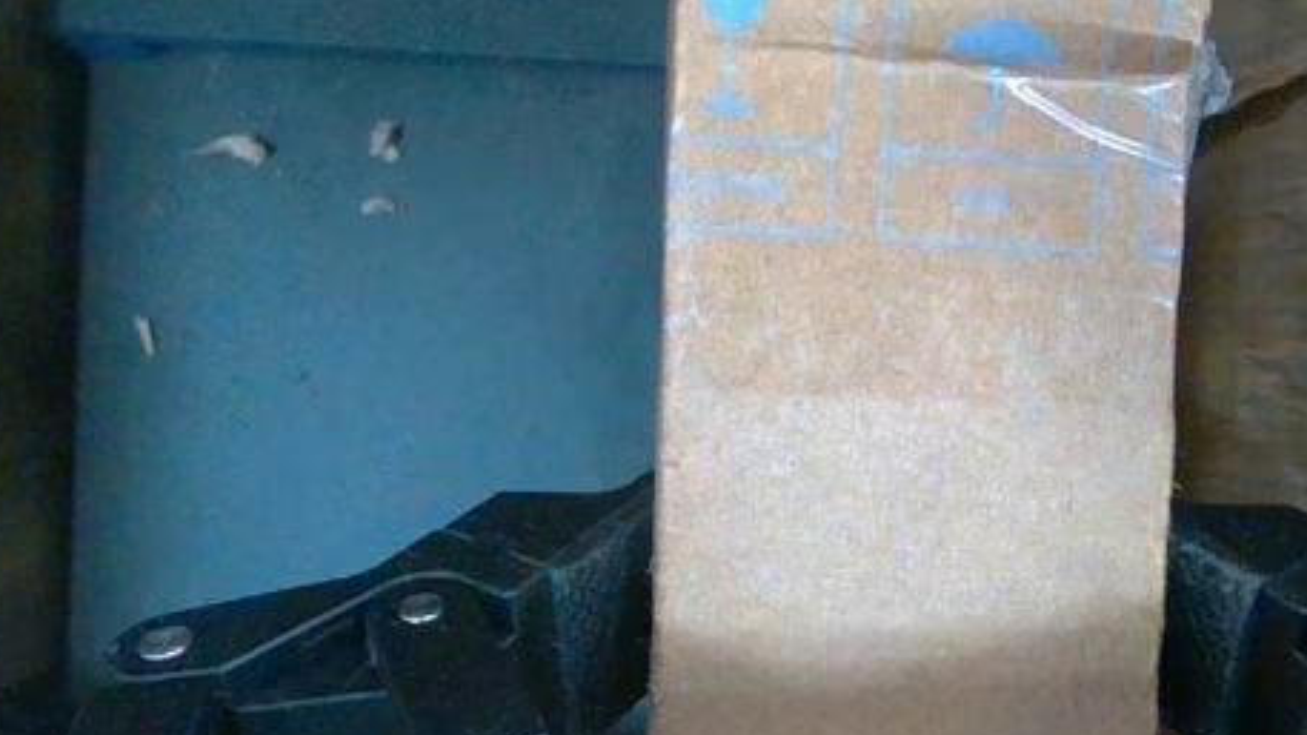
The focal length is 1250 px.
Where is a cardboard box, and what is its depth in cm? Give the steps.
Position in the image: (919, 356)
Endpoints: (663, 330), (1175, 354)
Span in pixels = √((1175 - 663)² + (354 - 330)²) = 513 px
Actual span ≈ 5.0 cm
Depth = focal length · actual span / span in pixels = 1250 · 5.0 / 513 = 12.2 cm
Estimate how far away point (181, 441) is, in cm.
31.7
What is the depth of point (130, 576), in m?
0.320
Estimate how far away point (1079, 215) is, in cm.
12.0
